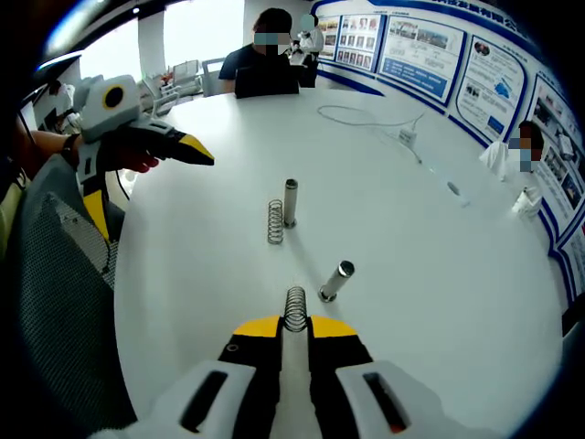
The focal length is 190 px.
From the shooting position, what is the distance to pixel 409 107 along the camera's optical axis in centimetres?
77.3

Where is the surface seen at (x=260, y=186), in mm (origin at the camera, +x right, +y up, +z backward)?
(-47, 53, -249)

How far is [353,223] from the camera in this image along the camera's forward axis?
222mm

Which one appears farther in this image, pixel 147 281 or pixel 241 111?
pixel 241 111

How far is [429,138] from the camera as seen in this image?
483mm

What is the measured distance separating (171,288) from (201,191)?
13.6 cm

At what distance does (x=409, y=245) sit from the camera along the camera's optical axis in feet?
0.683

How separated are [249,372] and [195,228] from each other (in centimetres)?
18.6

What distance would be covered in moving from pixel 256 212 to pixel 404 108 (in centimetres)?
96.0

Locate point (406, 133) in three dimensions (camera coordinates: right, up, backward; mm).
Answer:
(263, 221, -365)

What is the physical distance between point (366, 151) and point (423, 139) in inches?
12.43

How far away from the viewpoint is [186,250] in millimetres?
181

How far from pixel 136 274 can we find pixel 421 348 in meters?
0.309

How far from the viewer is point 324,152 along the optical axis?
317 millimetres

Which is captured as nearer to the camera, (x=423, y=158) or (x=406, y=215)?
(x=406, y=215)

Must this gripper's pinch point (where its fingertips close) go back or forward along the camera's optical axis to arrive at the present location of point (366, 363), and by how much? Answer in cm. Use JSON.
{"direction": "back", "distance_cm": 7.1}

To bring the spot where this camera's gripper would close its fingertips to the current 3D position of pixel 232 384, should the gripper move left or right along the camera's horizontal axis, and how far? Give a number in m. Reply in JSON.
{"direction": "left", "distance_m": 0.024}

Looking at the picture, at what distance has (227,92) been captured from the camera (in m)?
0.795

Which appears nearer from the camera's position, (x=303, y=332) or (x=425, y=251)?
(x=303, y=332)

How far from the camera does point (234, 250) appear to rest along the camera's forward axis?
0.616 feet

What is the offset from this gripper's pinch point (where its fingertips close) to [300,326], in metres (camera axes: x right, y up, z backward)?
(-0.001, -0.005, 0.010)

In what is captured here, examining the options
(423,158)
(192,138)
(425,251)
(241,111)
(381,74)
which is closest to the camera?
(192,138)

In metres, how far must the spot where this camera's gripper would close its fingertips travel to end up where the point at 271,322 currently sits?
0.040

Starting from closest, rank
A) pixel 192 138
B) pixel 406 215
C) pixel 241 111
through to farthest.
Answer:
pixel 192 138 < pixel 406 215 < pixel 241 111

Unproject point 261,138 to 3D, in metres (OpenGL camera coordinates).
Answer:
(-0.064, 0.165, -0.335)

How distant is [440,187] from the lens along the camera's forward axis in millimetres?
302

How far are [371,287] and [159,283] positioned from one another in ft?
0.703
